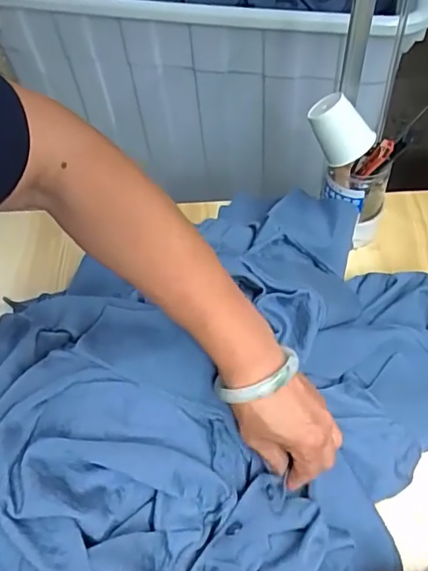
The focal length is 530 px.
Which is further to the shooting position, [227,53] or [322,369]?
[227,53]

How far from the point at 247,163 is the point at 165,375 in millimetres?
891

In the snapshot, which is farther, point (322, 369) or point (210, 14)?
point (210, 14)

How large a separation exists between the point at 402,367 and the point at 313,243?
171 millimetres

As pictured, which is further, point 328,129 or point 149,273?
point 328,129

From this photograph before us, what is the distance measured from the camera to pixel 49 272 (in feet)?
2.574

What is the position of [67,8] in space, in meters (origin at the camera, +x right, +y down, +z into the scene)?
(-0.273, -0.518, 0.990)

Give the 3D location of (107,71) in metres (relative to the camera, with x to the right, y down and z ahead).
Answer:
(-0.224, -0.452, 1.117)

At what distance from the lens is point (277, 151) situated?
3.908 ft

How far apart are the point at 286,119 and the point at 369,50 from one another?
0.753 feet

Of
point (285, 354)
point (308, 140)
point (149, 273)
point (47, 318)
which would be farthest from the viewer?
point (308, 140)

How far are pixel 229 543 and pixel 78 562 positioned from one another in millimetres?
117

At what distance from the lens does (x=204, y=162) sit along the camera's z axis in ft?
4.169

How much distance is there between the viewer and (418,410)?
50.0cm

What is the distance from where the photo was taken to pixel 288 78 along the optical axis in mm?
1029

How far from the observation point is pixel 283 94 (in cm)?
106.3

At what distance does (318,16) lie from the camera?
2.938 ft

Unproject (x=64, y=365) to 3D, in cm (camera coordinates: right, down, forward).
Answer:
(-12.1, 6.4, 43.4)

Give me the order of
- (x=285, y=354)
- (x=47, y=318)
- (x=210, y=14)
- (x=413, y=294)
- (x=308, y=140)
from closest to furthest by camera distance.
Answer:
(x=285, y=354) < (x=47, y=318) < (x=413, y=294) < (x=210, y=14) < (x=308, y=140)

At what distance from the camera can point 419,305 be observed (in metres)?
0.577

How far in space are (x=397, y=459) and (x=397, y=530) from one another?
0.061 meters

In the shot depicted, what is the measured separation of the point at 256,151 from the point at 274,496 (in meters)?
0.909

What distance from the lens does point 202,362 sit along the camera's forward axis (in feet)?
1.478
